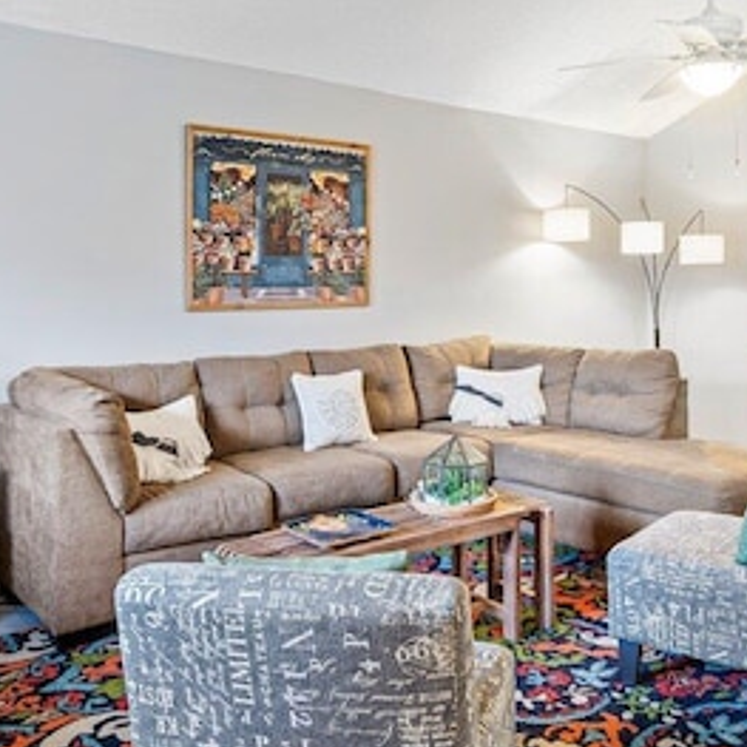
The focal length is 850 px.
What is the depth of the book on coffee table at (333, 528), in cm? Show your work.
Edges: (295, 536), (391, 520)
True size: about 32.9 cm
Apparent size = sqrt((391 - 295)^2 + (536 - 520)^2) = 97 px
Depth = focal length * true size / apparent size = 850 * 32.9 / 97 = 288.3 cm
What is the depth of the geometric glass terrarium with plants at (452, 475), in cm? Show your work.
Edges: (408, 496), (495, 496)
True size: about 31.4 cm
Apparent size = 495 - 408 = 87 px
Depth = focal length * true size / apparent size = 850 * 31.4 / 87 = 306.8 cm
